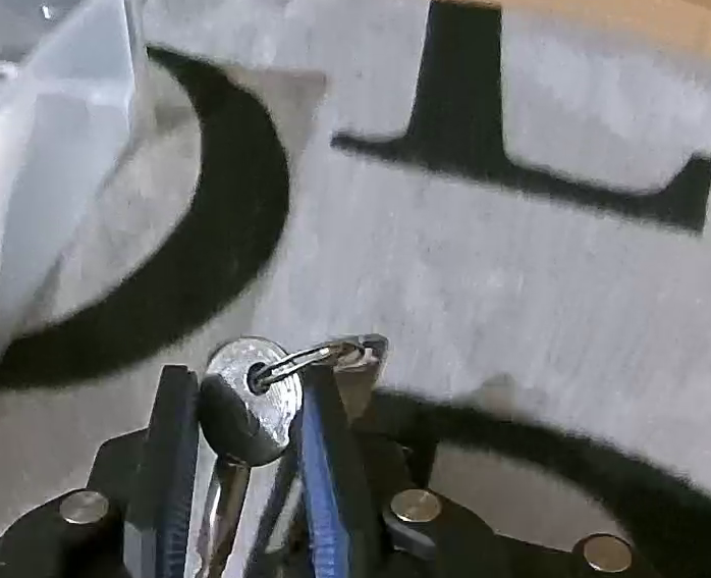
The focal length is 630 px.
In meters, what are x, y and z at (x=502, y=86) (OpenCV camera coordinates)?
(0.074, -0.095, 0.288)

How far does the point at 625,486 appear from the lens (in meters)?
0.168

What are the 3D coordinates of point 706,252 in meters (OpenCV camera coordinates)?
(0.145, -0.012, 0.229)

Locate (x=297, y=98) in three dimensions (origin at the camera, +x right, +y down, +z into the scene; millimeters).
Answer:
(-24, -85, 271)

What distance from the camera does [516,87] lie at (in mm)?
288

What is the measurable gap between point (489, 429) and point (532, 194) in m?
0.105

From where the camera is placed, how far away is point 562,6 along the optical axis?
1.213ft

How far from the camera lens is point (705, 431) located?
0.179 m

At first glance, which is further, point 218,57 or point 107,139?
point 218,57

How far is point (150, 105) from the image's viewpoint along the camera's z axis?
26.0cm

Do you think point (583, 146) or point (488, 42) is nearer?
point (583, 146)

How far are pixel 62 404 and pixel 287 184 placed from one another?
11.7 cm

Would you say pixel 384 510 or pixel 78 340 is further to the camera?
pixel 78 340

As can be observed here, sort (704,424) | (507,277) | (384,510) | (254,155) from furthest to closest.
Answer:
(254,155), (507,277), (704,424), (384,510)

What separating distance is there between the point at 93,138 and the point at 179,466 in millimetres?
166

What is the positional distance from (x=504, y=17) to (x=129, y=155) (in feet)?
0.703

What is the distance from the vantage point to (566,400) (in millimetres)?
186

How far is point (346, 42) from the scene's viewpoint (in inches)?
11.89

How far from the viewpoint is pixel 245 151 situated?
0.814 ft

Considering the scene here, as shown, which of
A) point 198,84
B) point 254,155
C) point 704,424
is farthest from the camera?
point 198,84

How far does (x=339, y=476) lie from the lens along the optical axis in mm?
89

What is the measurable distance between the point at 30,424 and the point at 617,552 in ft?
0.521
